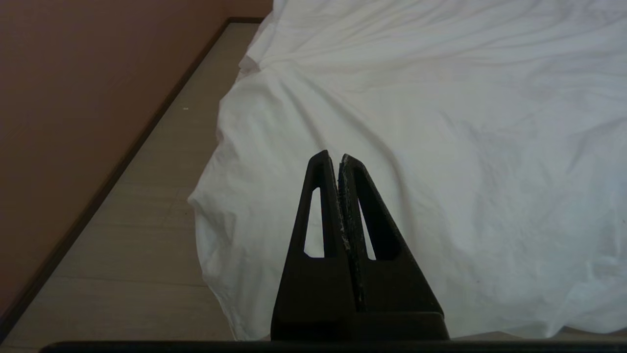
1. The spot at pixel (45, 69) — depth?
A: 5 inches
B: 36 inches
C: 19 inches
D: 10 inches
B
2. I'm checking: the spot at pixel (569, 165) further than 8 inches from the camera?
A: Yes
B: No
A
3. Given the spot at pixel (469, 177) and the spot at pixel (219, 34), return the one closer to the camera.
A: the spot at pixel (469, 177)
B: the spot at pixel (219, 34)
A
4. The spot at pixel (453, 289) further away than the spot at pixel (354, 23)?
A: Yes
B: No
B
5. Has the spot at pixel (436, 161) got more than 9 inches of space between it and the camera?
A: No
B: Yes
B
